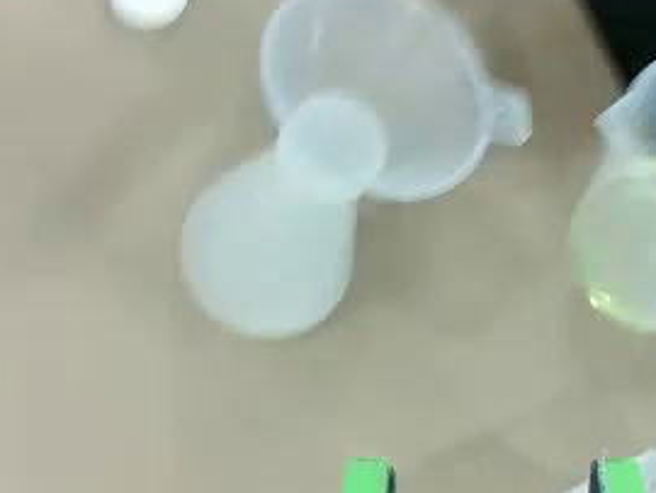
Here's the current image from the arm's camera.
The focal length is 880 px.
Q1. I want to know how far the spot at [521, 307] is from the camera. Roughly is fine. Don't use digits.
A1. five hundred seventy-five millimetres

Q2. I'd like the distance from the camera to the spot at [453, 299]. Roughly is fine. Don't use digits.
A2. five hundred sixty-four millimetres

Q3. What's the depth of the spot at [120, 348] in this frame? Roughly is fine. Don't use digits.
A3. four hundred ninety-nine millimetres

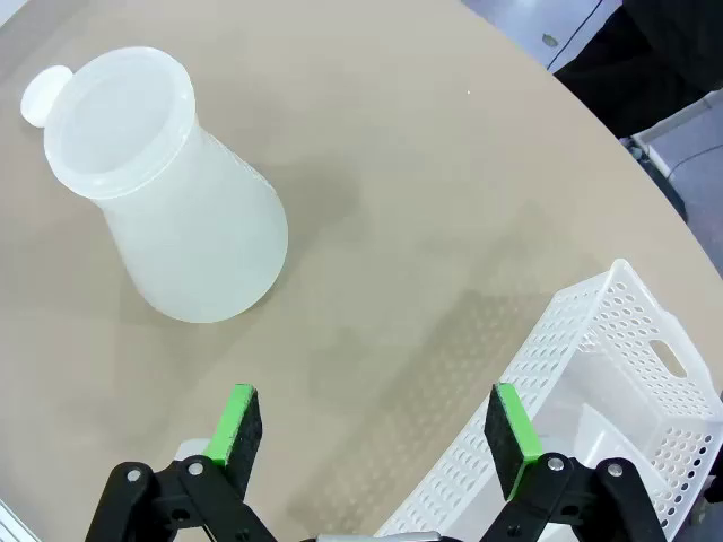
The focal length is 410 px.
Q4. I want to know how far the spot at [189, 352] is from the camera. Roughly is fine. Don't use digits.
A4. two hundred forty-four millimetres

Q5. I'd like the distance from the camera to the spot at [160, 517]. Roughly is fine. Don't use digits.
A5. eighty-three millimetres

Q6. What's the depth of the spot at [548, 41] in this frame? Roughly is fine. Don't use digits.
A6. one thousand four hundred seventy-three millimetres

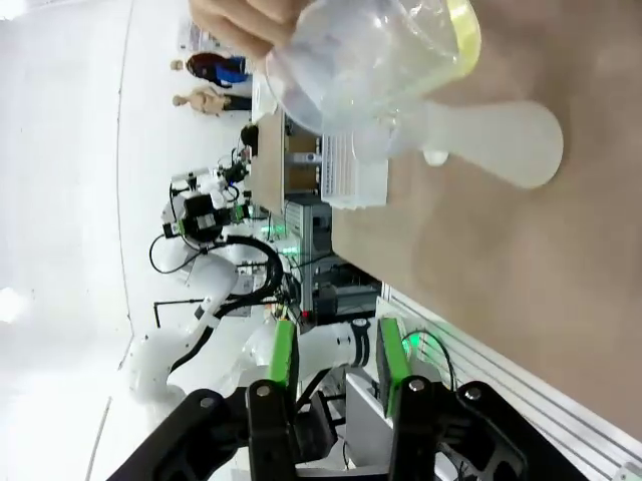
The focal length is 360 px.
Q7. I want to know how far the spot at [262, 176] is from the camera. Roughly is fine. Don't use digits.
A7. two thousand two hundred sixty-four millimetres

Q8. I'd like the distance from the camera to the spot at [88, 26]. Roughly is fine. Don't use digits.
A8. three thousand six hundred seventy-eight millimetres

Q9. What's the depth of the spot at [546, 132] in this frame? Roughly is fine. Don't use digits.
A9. three hundred eighteen millimetres

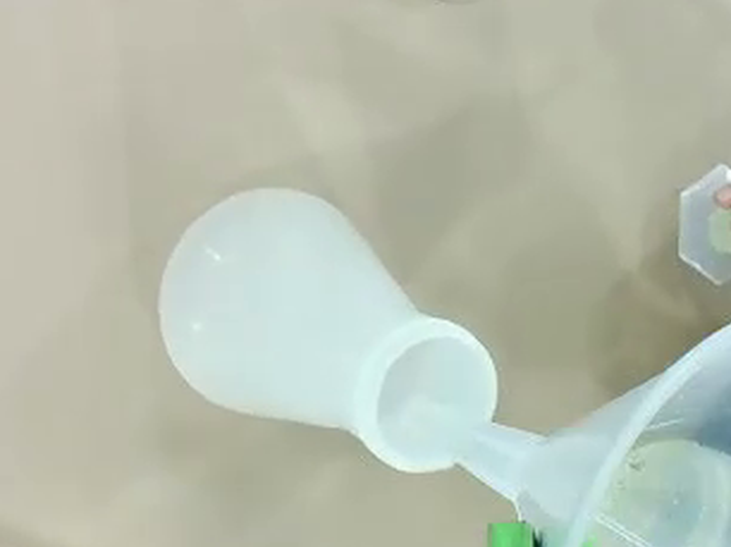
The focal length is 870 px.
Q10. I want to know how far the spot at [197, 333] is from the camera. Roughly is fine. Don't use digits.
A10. three hundred fifty-seven millimetres

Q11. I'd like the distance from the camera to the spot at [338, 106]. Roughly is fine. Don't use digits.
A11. four hundred ten millimetres

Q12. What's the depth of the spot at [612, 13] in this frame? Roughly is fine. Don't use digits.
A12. four hundred sixty-eight millimetres

